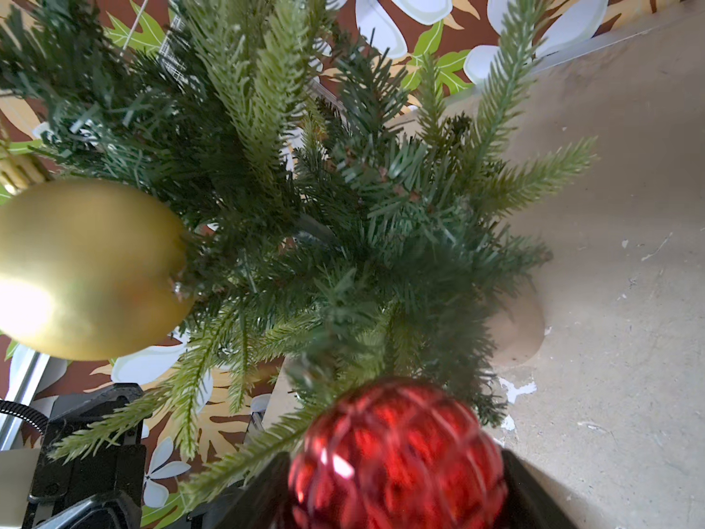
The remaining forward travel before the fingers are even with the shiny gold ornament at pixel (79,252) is 2.5 centimetres.
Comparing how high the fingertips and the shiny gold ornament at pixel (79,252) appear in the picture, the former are lower.
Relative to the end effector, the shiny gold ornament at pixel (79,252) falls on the left.
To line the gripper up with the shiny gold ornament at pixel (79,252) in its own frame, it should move 9.3 centimetres left and 5.4 centimetres up.
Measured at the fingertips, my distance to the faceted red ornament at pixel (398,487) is 3.2 centimetres.
